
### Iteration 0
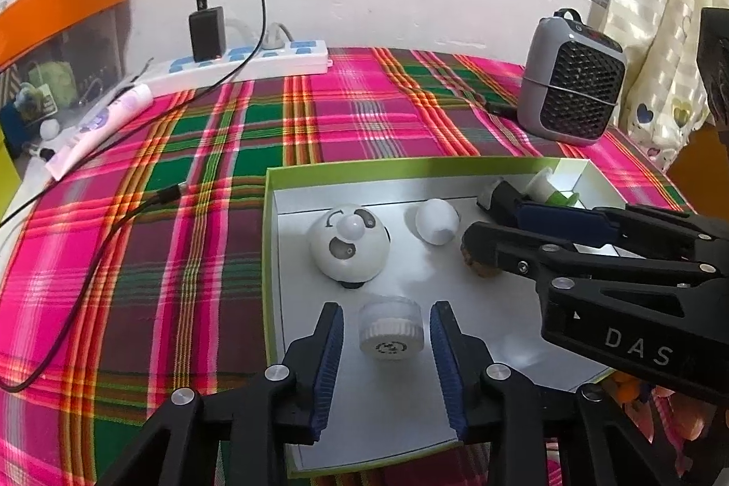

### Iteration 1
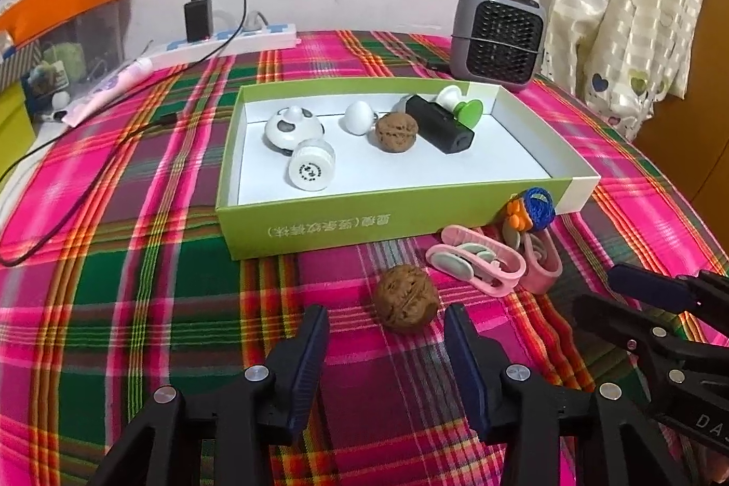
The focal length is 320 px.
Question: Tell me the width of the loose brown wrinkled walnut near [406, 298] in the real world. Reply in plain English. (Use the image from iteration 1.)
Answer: About 2.7 cm.

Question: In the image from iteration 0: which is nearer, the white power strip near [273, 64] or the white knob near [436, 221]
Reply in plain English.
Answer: The white knob, it seems.

